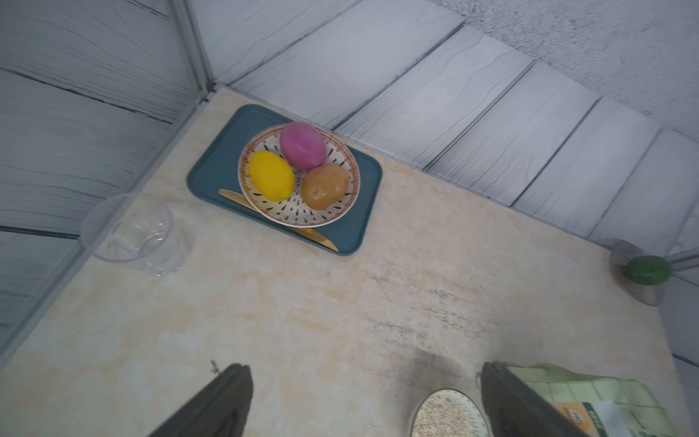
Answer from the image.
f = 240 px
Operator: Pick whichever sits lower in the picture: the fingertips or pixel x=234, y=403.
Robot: pixel x=234, y=403
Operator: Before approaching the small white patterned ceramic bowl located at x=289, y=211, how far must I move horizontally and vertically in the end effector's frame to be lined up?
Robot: left 11.2 cm / down 7.5 cm
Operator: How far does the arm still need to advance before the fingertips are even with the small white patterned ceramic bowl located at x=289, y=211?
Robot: 32.1 cm
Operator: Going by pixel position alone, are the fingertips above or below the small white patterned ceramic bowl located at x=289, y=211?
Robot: below
